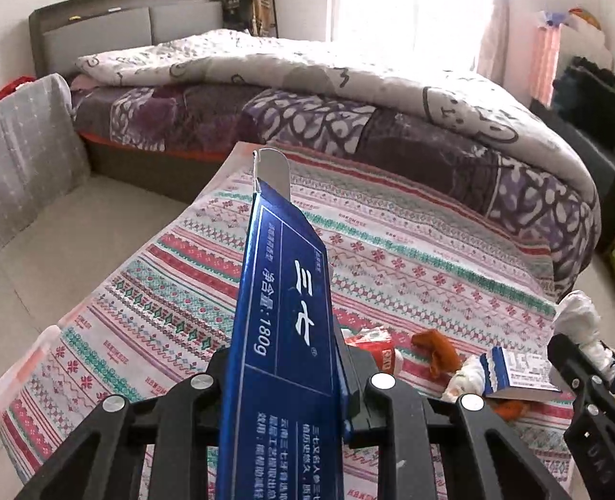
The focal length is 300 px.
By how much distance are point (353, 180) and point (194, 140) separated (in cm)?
41.2

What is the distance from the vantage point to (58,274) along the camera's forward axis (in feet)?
2.122

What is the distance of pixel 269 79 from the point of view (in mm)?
629

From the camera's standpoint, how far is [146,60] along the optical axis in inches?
40.04

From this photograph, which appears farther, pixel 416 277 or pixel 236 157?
pixel 236 157

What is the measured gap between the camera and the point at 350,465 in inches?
7.80

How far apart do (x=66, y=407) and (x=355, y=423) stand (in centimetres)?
31.1

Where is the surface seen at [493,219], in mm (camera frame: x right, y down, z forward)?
(341, -57, 461)

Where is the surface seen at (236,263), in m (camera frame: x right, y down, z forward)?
(-0.086, 0.016, 0.352)

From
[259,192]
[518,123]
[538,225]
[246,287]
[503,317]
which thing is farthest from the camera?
[518,123]

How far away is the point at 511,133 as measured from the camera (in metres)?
0.453

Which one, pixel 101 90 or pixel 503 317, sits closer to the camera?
pixel 503 317

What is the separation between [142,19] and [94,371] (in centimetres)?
192.2

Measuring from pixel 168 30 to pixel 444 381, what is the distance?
2.168 metres

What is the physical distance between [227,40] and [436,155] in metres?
1.589

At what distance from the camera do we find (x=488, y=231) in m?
0.435

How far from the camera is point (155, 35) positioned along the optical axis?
1.293 meters

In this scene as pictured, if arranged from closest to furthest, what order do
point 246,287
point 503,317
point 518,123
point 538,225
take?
point 246,287, point 503,317, point 538,225, point 518,123

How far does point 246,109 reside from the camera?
0.583 m

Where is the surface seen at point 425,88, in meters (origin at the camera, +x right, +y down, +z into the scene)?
(0.247, -0.332, 0.511)

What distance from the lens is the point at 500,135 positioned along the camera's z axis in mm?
460

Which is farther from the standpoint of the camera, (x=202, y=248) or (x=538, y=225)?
(x=538, y=225)

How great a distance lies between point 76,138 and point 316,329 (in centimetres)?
130.9
